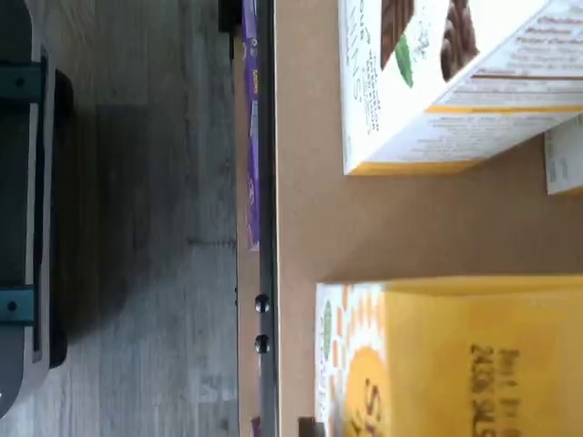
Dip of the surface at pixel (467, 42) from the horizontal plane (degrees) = 90
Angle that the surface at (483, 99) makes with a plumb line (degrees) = 0
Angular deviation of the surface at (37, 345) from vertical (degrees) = 1
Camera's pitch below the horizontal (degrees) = 81
